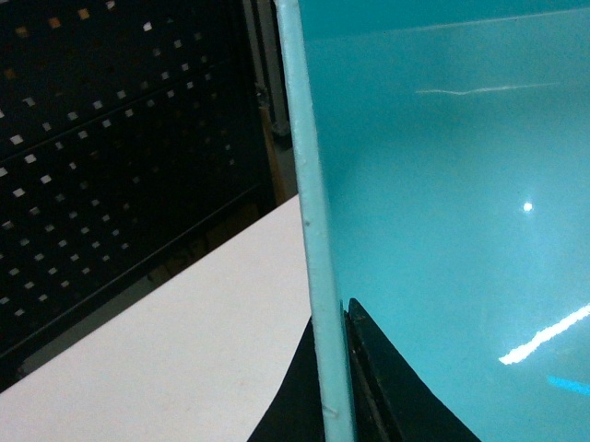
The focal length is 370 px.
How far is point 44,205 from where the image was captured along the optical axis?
1.855ft

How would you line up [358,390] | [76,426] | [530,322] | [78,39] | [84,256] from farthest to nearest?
[84,256] > [78,39] > [76,426] > [530,322] > [358,390]

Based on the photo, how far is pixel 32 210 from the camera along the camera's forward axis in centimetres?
55.6

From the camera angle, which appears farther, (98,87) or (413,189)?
(98,87)

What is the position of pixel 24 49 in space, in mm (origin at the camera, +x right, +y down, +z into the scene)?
(-346, -225, 461)

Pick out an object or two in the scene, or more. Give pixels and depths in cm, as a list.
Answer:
- black perforated panel [111, 138]: 59.3 cm
- box [442, 184]: 16.4 cm

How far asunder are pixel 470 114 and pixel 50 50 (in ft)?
1.782

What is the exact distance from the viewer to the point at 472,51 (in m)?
0.169

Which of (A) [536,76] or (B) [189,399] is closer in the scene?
(A) [536,76]

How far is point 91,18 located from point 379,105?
520 millimetres

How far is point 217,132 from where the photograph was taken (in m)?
0.732

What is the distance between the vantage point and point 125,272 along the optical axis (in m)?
0.737

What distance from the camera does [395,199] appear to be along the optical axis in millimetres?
159

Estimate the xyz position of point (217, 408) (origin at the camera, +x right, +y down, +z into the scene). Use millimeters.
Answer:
(-79, 164, 340)

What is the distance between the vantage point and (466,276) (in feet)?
0.508

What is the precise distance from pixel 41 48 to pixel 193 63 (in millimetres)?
219

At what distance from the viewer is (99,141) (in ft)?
1.908

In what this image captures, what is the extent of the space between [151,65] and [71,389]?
47.0 cm
